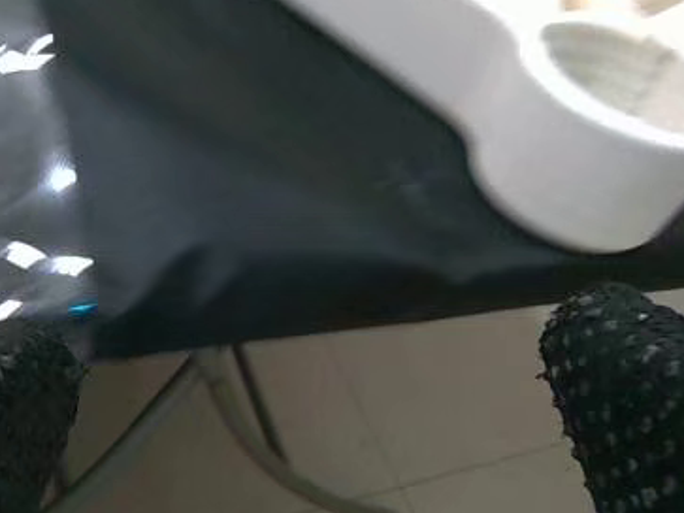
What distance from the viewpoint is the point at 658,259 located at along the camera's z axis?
242 millimetres

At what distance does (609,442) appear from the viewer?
0.088 m

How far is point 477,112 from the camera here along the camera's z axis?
0.801 ft

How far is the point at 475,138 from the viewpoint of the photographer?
9.58 inches

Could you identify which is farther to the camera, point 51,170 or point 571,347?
point 51,170

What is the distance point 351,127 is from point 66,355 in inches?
6.16

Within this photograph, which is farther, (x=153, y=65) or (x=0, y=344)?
(x=153, y=65)

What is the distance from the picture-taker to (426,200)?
0.737ft

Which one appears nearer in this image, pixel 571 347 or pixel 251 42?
pixel 571 347

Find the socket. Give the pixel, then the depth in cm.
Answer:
(634, 125), 20.7 cm

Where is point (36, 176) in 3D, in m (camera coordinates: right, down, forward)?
(-0.071, -0.019, 0.173)

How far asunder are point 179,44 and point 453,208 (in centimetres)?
9.7

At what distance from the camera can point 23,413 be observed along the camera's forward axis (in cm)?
8.0

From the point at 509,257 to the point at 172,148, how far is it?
98 millimetres

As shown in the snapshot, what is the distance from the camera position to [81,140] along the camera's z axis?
0.611 ft

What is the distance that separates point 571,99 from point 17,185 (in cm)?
14.3

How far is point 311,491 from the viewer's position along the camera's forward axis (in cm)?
79.3

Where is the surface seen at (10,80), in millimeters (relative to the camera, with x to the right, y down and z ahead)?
(-85, -46, 190)
